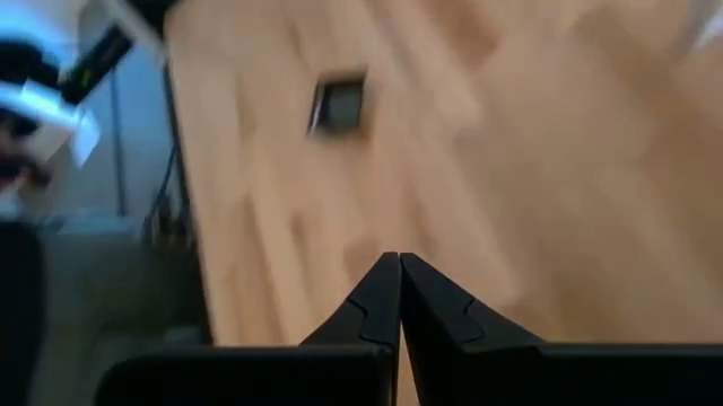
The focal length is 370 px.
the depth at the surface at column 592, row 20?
28.5 cm.
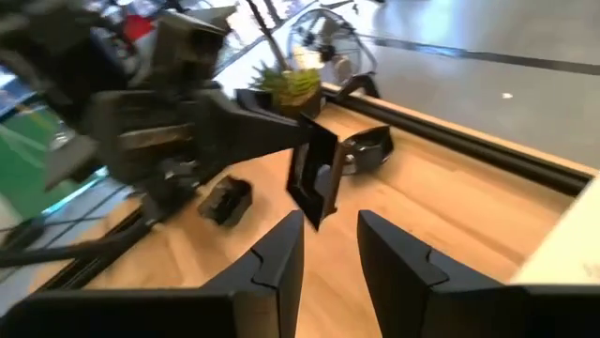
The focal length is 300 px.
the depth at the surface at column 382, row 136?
45.4 cm.
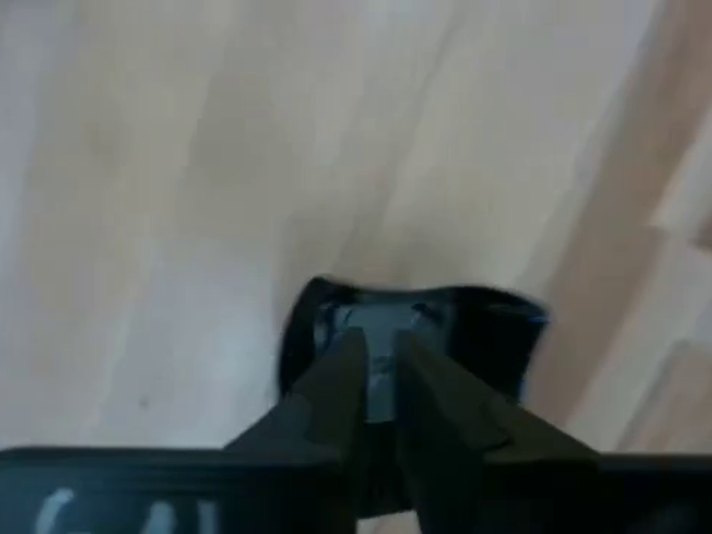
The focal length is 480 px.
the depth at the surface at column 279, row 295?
17.5 cm.
